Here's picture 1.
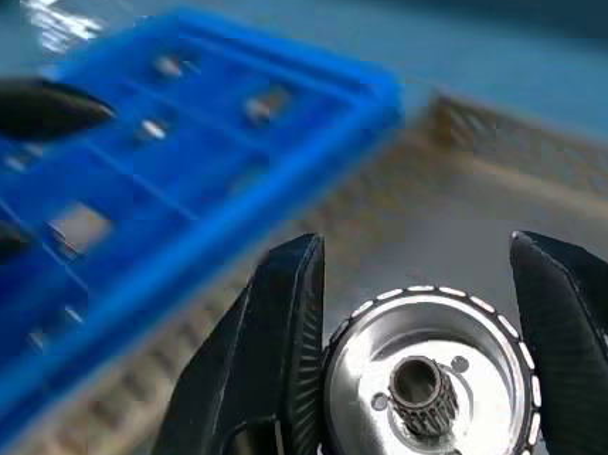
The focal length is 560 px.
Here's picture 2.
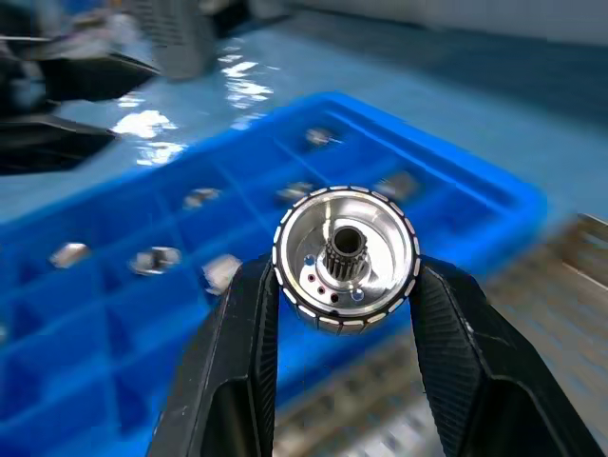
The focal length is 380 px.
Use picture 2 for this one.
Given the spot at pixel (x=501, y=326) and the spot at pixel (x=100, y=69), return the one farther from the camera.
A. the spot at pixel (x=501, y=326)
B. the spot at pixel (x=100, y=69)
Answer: B
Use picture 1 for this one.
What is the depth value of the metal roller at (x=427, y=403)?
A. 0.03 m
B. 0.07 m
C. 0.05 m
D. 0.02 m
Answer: B
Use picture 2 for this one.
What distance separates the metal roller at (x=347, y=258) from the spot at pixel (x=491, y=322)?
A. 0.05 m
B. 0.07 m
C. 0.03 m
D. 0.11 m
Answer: C
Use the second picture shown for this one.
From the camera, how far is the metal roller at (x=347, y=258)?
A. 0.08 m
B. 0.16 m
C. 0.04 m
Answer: A
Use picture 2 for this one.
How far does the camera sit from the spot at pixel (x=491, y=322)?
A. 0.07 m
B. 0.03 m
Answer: A
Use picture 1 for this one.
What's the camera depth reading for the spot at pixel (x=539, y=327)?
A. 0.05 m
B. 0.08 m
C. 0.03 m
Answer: B
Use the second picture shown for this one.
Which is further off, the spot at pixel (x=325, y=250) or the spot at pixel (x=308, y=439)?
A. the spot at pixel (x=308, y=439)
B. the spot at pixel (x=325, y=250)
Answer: A
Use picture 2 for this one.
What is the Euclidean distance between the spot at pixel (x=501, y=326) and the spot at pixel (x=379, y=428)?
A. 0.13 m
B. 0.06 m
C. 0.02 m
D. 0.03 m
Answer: A
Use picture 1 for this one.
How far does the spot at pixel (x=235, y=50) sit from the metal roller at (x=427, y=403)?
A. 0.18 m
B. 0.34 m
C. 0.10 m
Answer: B
